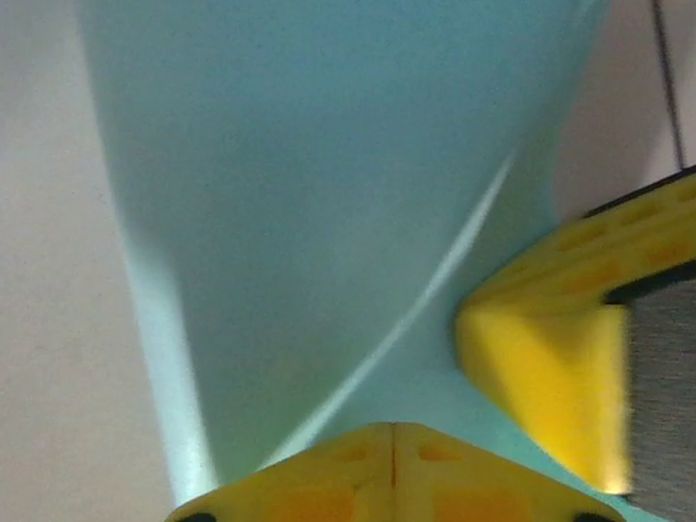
Is the spot at x=28, y=283 out past 11 centimeters from the camera? Answer yes or no.
No
Is the spot at x=218, y=51 out past 5 centimeters from the camera? Answer yes or no.
Yes
Is the spot at x=435, y=445 out past 5 centimeters from the camera? Answer yes or no.
Yes
Is the spot at x=171, y=209 out past 7 centimeters from the camera? Answer yes or no.
Yes
Is the spot at x=445, y=366 out past 20 centimeters from the camera? Answer yes or no.
No
Is the spot at x=87, y=464 out past 20 centimeters from the camera? Answer yes or no.
No
Estimate the camera's range to the spot at x=572, y=260.
I'd estimate 10.5 centimeters.
Judging from the image, how far is the spot at x=28, y=283 from the spot at x=435, y=445?
roughly 5.9 centimeters
